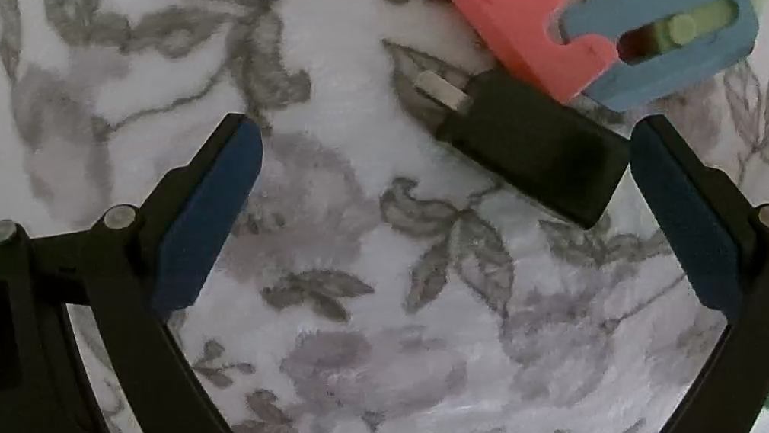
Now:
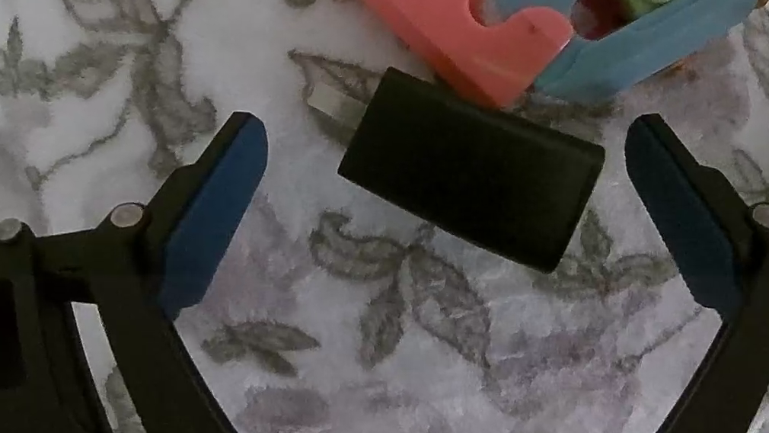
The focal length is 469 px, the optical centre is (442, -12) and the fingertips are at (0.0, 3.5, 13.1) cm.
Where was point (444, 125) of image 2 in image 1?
[534, 111]
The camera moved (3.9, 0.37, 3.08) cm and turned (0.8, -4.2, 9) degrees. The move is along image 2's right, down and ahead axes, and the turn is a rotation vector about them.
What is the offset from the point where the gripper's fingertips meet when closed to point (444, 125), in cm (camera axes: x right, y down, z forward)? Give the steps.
Match in image 1: (534, 111)
Lens distortion: small
With the camera's turn undone = (534, 111) rotated by (-0.8, 4.2, -9) degrees = (590, 101)
Parallax in x = 590 − 444 = 146 px
Pixels from centre = 590 − 442 = 148 px
Depth = (focal length × move right − pixels from centre × move ahead) / parallax = (469 × 3.9 − 148 × 3.08) / 146 = (1829.1 − 455.84) / 146 = 1373.26 / 146 = 9.4 cm
Right of the camera = (x − centre x) × depth / focal length = (444 − 442) × 9.4 / 469 = 0.0 cm
Down from the camera = (y − centre y) × depth / focal length = (125 − (-12)) × 9.4 / 469 = 2.7 cm
From the fingertips = (right, down, depth) − fingertips = (0.0, 2.7, 9.4) − (0.0, 3.5, 13.1) = (0.0, -0.8, -3.7) cm
Between the fingers? maybe
